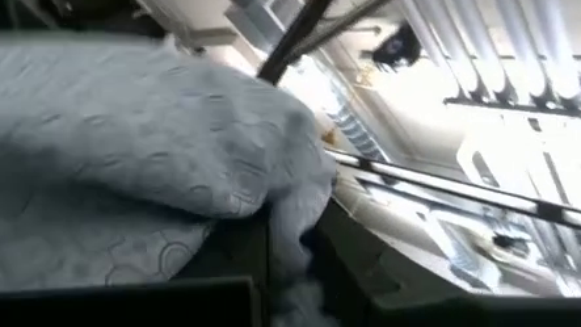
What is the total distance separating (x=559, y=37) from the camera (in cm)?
181.9

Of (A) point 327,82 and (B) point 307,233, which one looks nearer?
(B) point 307,233

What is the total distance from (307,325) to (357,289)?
2.4cm

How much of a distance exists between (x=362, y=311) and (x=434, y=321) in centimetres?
2.0

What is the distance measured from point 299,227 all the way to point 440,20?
2.247 m

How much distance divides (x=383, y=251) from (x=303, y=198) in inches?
0.96

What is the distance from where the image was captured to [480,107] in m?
2.193

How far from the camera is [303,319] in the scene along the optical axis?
0.276 ft

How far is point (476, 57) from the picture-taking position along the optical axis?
86.93 inches

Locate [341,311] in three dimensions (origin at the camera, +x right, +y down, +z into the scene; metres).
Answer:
(0.008, 0.024, 0.072)

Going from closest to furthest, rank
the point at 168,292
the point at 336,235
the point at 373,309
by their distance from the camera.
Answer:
the point at 168,292
the point at 373,309
the point at 336,235

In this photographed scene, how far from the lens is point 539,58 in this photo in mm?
1966

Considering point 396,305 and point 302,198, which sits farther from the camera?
point 302,198

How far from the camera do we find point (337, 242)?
0.255 ft

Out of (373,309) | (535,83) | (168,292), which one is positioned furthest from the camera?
(535,83)

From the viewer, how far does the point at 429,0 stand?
2039 mm

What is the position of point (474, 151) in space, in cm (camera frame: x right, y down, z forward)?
(119.9, -8.1, 289.4)

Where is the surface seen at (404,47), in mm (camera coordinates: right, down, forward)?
(667, -682, 2531)

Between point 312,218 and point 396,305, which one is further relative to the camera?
point 312,218

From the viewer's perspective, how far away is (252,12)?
3.006 meters

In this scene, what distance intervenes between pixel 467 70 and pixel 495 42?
19.7 centimetres

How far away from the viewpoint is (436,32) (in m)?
2.197
